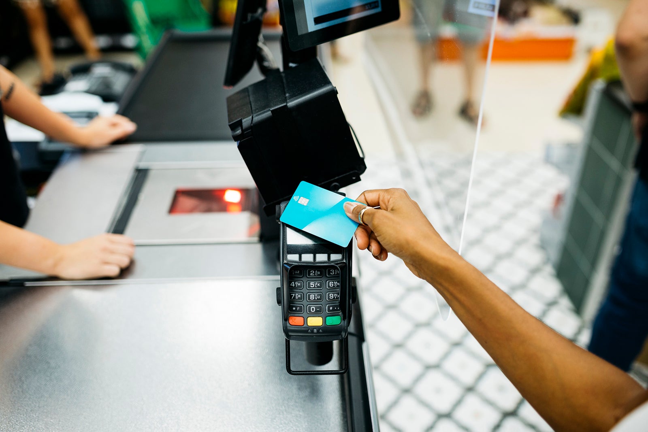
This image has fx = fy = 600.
Straight-line distance, the teal credit card at pixel (319, 213) to the receipt printer at pixel (293, 133): 10.5 cm.
The card payment terminal is roughly 8.6 cm across.
Along the camera's viewing axis, the card payment terminal is 69.3 cm out.
The distance between the lens and the teal credit card is 70.8 cm.
The width of the receipt printer is 15.3 cm.
Judging from the image, the card payment terminal is about 20.0 cm long.
Judging from the image, the teal credit card is about 8.3 cm long.
